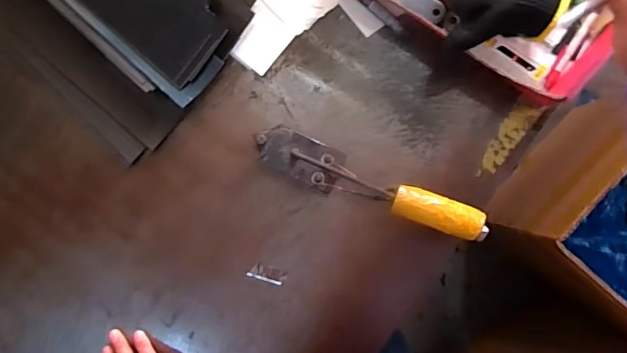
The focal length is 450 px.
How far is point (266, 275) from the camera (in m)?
0.550
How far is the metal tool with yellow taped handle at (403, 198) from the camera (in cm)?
51.9
